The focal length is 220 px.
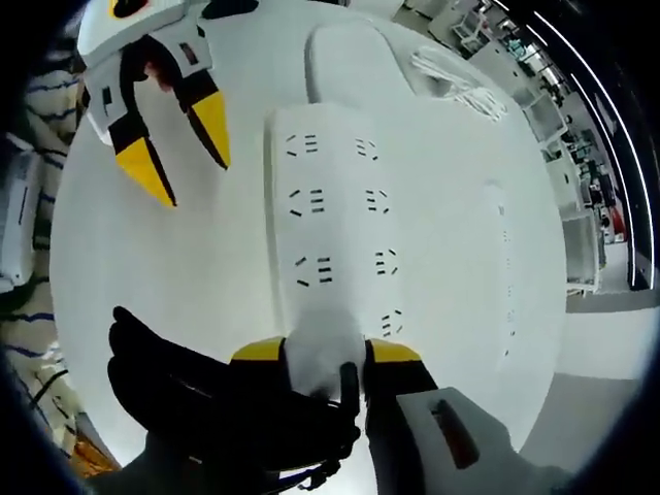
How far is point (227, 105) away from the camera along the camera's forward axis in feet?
0.54

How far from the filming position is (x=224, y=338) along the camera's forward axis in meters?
0.14

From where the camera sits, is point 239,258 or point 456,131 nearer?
point 239,258

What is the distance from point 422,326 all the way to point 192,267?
20.9 cm

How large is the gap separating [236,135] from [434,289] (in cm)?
23.7

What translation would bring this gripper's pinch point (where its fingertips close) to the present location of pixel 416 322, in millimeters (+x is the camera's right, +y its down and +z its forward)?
(72, 16, 60)

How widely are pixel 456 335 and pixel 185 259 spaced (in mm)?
276

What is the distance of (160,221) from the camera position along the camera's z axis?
138mm

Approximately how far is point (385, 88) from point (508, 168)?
284 millimetres

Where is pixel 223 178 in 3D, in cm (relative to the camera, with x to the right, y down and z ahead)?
(-8.5, -5.5, 15.7)

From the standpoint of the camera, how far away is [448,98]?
0.24m

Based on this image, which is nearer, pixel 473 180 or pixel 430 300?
pixel 430 300

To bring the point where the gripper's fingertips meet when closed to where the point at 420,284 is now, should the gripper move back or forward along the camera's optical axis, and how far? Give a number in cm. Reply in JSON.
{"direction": "forward", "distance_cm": 6.6}

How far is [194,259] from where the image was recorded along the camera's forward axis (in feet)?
0.47

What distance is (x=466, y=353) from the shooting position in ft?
0.67

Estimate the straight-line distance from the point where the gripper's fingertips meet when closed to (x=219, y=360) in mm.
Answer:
99

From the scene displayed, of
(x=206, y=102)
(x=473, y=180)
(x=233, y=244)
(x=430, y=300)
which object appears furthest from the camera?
(x=473, y=180)

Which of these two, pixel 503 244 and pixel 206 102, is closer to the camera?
pixel 206 102

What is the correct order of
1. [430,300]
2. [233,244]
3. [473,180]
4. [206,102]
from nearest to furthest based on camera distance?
1. [206,102]
2. [233,244]
3. [430,300]
4. [473,180]

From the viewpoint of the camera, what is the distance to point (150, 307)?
5.02 inches

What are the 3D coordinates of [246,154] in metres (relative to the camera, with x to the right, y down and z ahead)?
(-0.068, -0.079, 0.164)

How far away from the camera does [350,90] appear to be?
20.4 centimetres

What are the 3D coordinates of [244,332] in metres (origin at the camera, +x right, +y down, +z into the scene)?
(-0.063, 0.064, 0.148)

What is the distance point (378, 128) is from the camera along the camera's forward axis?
0.673 feet

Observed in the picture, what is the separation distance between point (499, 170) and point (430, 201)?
0.21 meters

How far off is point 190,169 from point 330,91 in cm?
16.6

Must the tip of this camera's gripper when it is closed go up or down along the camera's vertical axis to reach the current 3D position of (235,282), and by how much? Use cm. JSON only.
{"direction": "up", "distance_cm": 2.9}
